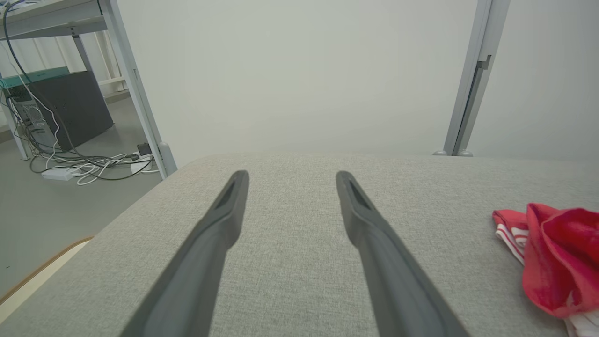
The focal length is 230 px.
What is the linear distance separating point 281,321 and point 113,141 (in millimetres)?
1952

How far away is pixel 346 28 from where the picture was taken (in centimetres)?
58.7

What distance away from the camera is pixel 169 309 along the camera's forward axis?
5.2 cm

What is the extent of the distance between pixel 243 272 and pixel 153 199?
0.233 meters

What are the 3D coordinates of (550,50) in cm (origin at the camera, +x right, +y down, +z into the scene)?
(60.2, -26.5, 52.0)

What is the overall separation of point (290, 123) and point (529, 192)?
1.923 feet

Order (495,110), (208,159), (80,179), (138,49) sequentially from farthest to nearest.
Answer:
(80,179) > (138,49) > (495,110) > (208,159)

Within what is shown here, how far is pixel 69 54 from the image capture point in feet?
7.994

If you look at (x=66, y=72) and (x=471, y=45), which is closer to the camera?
(x=471, y=45)

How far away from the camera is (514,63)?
21.69 inches

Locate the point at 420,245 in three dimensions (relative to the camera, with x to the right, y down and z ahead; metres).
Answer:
(0.121, 0.085, 0.229)

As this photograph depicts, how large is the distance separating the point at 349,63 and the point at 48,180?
1791mm

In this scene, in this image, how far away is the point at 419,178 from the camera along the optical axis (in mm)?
342

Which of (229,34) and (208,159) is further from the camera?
(229,34)

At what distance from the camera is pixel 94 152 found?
4.886ft

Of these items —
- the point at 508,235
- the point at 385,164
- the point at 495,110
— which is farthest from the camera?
the point at 495,110

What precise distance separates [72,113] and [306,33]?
1.786m

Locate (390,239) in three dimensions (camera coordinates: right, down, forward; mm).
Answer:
(28, 24, 70)

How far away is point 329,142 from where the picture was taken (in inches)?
29.55

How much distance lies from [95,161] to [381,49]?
5.429 ft

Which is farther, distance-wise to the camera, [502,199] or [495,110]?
[495,110]

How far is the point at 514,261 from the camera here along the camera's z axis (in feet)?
0.667

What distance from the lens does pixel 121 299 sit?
8.07 inches
